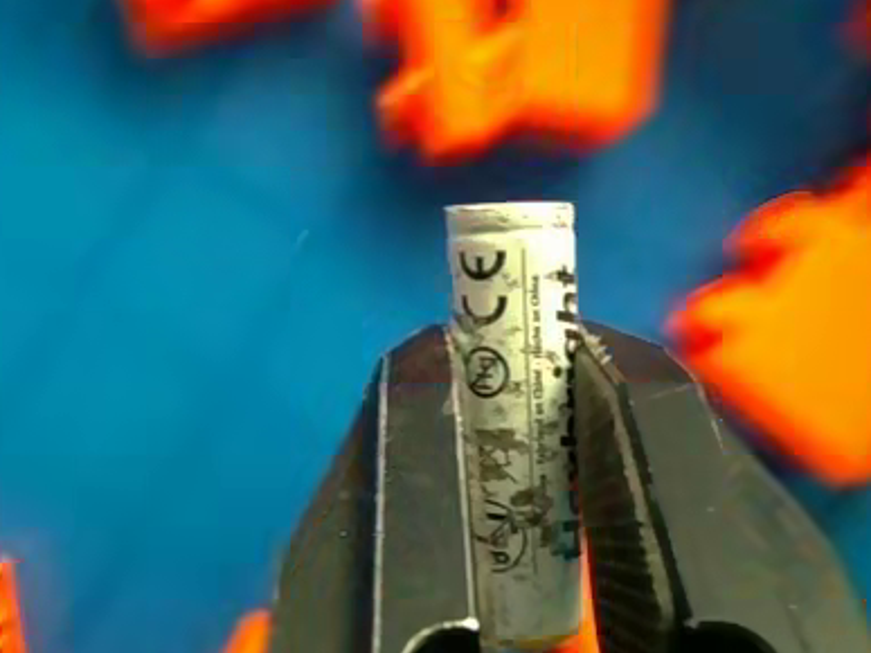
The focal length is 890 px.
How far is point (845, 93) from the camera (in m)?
0.152
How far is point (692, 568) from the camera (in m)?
0.061
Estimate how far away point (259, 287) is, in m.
0.143
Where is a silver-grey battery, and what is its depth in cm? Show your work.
Location: (512, 413)
Opposite edges: (511, 203), (520, 646)
Apparent size = √((520 - 511)² + (646 - 203)²) = 443 px
Real size ≈ 4.7 cm
Distance = focal length · real size / apparent size = 890 · 4.7 / 443 = 9.4 cm
